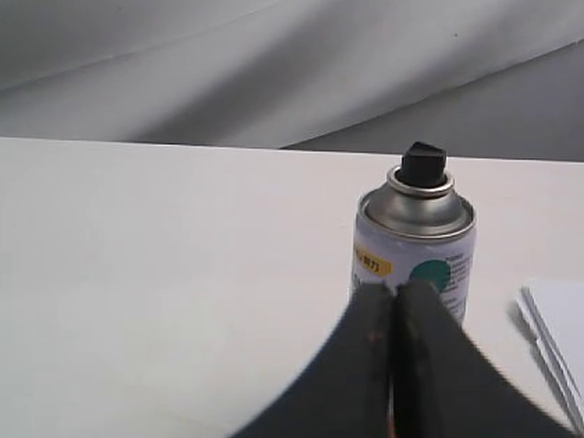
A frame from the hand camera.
If the spray can at 413,231 had to go to where the black nozzle at 423,168 is, what would the move be in the camera's left/right, up/down and forward/back directions? [cm] Positive means right and up and forward.
+0.5, +2.9, +0.7
Is the measured width of the black nozzle above 4.3 cm? True or false?
false
